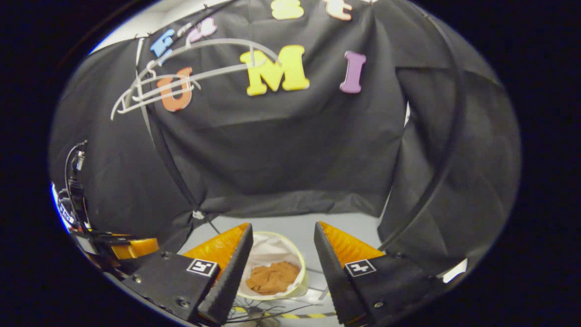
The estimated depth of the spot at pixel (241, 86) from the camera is 29.6 in.
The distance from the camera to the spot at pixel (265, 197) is 50.0 in.
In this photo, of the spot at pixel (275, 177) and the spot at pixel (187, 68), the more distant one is the spot at pixel (275, 177).
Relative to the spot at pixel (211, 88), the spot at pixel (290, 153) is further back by 10.5 in.
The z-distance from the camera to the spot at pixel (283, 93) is 31.0 in.
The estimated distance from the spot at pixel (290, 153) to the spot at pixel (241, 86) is 21.6 in.
